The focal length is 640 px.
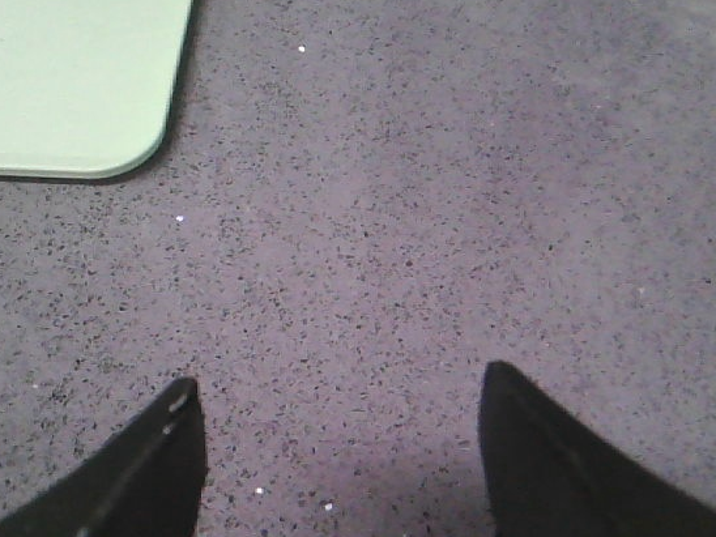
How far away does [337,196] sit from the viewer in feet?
1.097

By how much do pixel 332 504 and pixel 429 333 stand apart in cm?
8.6

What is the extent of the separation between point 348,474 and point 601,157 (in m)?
0.224

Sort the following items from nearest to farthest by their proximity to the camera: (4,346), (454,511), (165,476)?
(165,476) < (454,511) < (4,346)

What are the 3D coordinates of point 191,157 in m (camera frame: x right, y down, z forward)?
(-0.089, -0.060, 0.341)

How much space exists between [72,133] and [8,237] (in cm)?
6.8

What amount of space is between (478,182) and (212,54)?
0.179m

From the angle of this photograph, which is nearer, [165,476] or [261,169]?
[165,476]

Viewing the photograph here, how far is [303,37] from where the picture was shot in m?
0.398

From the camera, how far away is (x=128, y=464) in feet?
0.275

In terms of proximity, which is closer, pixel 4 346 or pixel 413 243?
pixel 4 346

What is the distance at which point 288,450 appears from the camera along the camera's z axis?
10.44 inches

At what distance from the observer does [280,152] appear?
347 mm

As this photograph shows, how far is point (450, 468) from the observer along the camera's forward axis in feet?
0.874

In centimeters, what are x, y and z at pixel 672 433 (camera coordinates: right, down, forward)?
(13.2, 6.9, 28.2)

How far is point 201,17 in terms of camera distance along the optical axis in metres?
0.401

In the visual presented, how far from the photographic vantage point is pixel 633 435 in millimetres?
280

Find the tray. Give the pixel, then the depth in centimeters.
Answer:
(39, 48), 37.3 centimeters
